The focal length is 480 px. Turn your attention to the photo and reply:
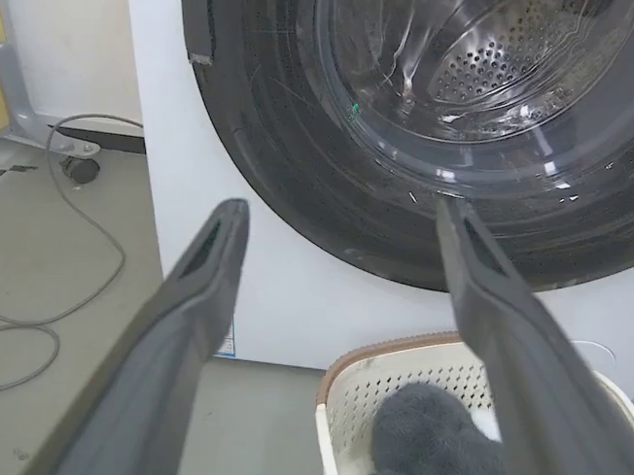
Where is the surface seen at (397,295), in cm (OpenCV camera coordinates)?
(9.0, 6.5, 54.1)

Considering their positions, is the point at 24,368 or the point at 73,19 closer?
the point at 24,368

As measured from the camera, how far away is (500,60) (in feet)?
1.370

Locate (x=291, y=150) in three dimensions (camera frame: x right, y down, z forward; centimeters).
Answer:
(-2.2, -7.6, 41.4)

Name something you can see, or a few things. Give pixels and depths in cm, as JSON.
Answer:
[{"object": "small grey block", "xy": [197, 32], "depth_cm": 35.1}]

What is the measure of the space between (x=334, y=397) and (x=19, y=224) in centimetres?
70.9

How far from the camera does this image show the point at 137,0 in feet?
1.230

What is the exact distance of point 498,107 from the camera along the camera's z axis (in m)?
0.441

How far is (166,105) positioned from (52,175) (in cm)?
72.7

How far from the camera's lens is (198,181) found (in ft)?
1.568

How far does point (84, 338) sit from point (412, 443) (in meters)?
0.480

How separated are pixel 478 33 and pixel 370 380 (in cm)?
37.5

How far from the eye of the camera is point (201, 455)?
1.939 feet

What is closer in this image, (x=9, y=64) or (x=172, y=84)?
(x=172, y=84)

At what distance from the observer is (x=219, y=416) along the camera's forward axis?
0.628 m

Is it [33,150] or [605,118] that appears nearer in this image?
[605,118]

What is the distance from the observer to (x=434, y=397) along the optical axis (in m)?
0.539

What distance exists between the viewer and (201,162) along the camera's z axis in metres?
0.464
